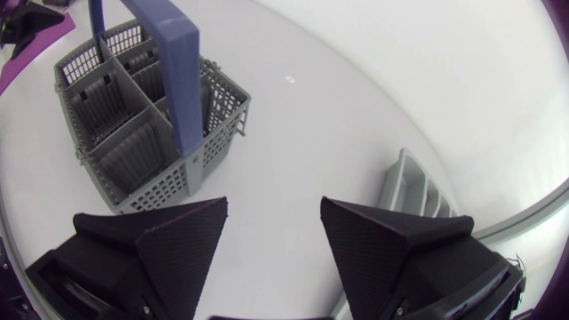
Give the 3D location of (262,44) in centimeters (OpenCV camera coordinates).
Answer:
(-3.3, -25.3, 43.6)

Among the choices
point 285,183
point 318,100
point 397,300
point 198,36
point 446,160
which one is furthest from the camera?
point 446,160

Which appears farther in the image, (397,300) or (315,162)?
(315,162)

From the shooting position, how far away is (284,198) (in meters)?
0.27

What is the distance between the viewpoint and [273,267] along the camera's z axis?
22.2cm

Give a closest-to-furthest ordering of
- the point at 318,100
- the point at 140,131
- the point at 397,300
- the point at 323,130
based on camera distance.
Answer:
1. the point at 397,300
2. the point at 140,131
3. the point at 323,130
4. the point at 318,100

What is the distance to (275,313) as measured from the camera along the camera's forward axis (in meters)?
0.19

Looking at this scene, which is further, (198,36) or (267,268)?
(267,268)

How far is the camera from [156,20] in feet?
0.20

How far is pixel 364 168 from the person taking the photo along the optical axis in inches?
14.00

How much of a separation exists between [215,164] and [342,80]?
392 millimetres

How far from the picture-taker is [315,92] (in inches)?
16.14

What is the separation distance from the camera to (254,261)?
0.715 feet

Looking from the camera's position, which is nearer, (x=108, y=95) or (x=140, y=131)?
(x=140, y=131)

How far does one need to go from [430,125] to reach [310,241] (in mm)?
565

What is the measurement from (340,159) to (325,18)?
0.45 metres

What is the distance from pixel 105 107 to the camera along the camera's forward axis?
0.18 m

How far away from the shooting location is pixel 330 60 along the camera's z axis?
512 mm

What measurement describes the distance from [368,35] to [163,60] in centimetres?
58.8

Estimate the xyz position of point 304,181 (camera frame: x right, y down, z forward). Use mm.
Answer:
(42, 48, 297)

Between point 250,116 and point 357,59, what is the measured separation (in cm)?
43.0

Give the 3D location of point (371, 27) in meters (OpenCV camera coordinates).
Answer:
(0.269, -0.348, 0.450)

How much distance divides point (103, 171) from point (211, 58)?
0.31m
